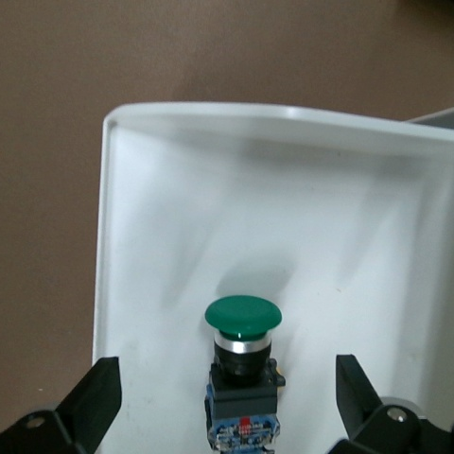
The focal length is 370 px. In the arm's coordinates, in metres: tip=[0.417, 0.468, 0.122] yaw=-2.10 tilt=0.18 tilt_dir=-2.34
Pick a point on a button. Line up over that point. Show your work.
Button: at (243, 364)
Where the gripper would land: (225, 352)
Offset right in the image ≈ 0.009 m
Offset up in the image ≈ -0.007 m
Image right, in the arm's axes = (cos(yaw), sin(yaw)) = (cos(-2.10), sin(-2.10)) = (-0.505, -0.863)
Image up, in the arm's axes = (-sin(yaw), cos(yaw)) = (0.863, -0.505)
Move = offset right · image right + offset up · image up = 0.009 · (-0.505, -0.863) + (-0.007) · (0.863, -0.505) = (-0.011, -0.004) m
Target = tip + move = (0.417, 0.468) + (-0.011, -0.004) = (0.406, 0.464) m
Distance to move = √((-0.011)² + (-0.004)²) = 0.012 m
Lined up already (within 0.02 m)? 0.012 < 0.02, so yes
